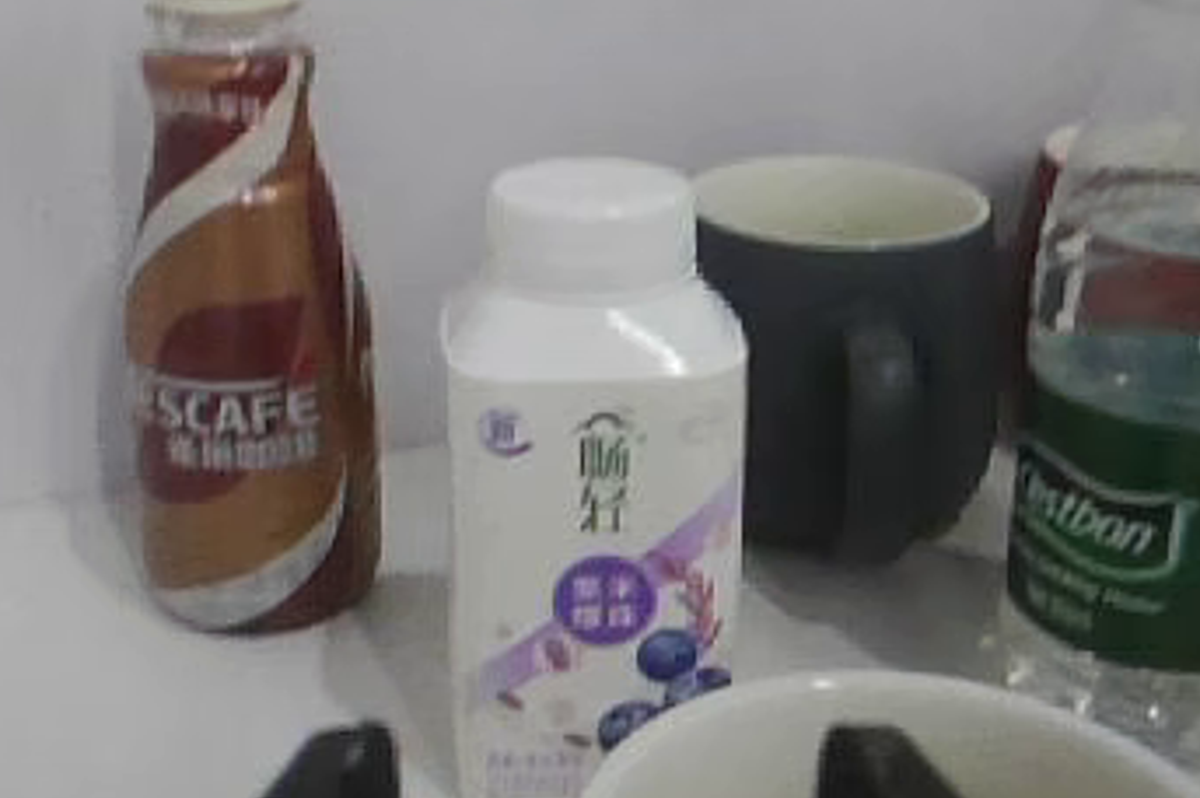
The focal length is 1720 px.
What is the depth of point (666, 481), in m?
0.311
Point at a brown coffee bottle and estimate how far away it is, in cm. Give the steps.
Pixel: (250, 306)
Edges: (132, 279), (356, 264)
Size in the image = sqrt((356 - 132)^2 + (279 - 264)^2) = 225 px
Physical size: about 4.8 cm
Distance from the camera = focal length * physical size / size in the image = 1720 * 4.8 / 225 = 36.7 cm
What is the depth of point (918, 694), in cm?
22.4
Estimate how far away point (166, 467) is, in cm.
38.0
